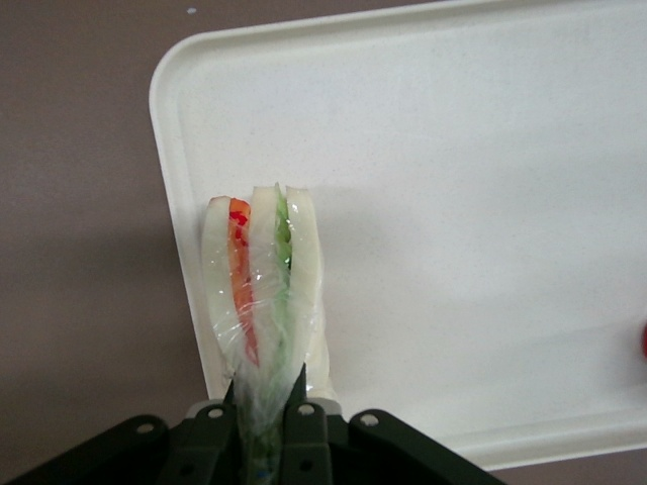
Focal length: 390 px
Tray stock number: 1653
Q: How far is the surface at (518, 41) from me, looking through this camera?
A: about 21.0 cm
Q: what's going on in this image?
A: A black gripper is at the end of a plastic-wrapped sandwich lying on a white tray, which sits on a brown surface.
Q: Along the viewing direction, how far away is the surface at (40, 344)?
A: about 23.0 cm
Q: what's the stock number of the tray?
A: 1653
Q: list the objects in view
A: wrapped sandwich, white tray, black gripper, partial red object, brown surface
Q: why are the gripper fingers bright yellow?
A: They're not yellow, the gripper fingers are black.
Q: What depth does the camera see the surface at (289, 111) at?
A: about 21.1 cm
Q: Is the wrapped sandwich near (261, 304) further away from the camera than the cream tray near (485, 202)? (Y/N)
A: N
